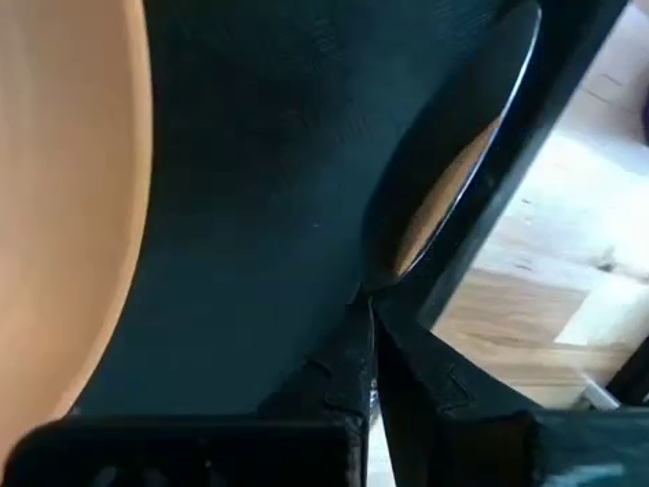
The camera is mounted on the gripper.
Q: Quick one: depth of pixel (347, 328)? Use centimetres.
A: 9 cm
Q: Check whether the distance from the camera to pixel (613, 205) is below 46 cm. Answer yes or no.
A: yes
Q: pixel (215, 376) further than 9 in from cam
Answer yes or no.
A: no
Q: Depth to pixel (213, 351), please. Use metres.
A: 0.15 m
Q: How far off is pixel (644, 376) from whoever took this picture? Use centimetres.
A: 28 cm
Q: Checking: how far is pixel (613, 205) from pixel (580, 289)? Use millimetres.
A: 48 mm
